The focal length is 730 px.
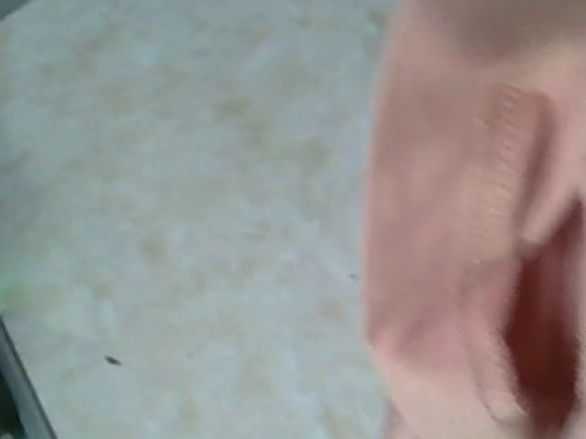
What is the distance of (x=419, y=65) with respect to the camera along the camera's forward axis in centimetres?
10.9

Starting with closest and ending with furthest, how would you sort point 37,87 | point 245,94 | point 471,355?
1. point 471,355
2. point 245,94
3. point 37,87

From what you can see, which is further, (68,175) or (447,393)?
(68,175)

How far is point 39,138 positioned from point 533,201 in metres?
0.481

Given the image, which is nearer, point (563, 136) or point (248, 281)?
point (563, 136)

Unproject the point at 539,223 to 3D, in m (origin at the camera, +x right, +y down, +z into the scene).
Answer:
(0.043, 0.001, 0.122)

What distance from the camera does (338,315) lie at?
1.213ft

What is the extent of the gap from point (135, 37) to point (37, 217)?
0.164 m

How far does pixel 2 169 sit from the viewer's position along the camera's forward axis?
1.768ft

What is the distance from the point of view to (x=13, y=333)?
445 millimetres

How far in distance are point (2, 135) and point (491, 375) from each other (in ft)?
1.663

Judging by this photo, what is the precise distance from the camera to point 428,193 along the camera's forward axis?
0.400 ft

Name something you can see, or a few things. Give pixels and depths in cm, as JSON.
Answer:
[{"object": "pouch", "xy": [520, 274], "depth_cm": 13.0}]

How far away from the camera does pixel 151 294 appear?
0.423 meters

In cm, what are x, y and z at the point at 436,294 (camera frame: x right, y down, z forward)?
(2.7, 1.4, 13.2)

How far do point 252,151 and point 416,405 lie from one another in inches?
13.07

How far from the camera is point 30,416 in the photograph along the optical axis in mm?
408

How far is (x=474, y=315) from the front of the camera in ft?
0.429
